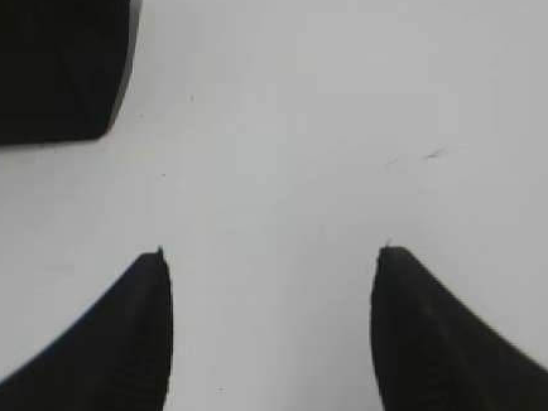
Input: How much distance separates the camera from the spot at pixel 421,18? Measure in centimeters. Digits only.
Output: 45.1
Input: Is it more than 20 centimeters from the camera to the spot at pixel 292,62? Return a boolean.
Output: True
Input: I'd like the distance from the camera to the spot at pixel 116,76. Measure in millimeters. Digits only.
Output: 423
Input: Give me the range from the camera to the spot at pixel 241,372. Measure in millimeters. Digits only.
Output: 327
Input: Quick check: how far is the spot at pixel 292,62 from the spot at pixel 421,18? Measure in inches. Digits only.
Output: 4.1
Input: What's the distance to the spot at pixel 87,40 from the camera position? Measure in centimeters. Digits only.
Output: 38.6
